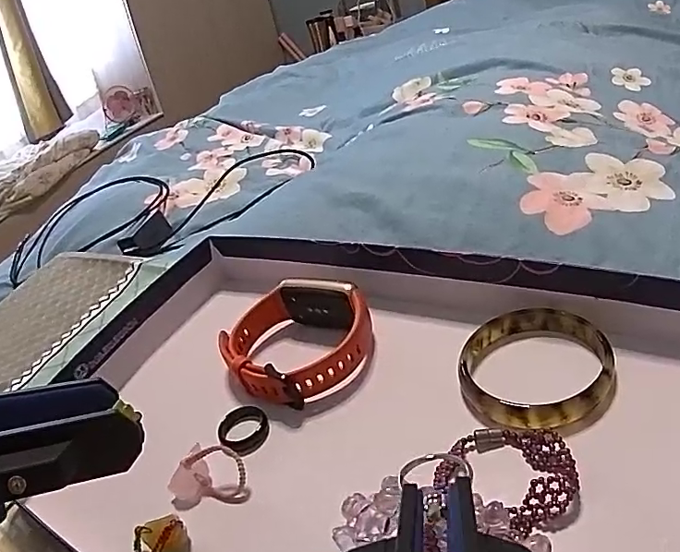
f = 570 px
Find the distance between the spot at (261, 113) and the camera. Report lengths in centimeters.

112.8

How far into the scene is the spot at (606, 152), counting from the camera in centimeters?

50.2

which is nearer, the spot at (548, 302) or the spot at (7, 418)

spot at (7, 418)

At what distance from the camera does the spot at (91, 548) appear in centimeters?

20.2

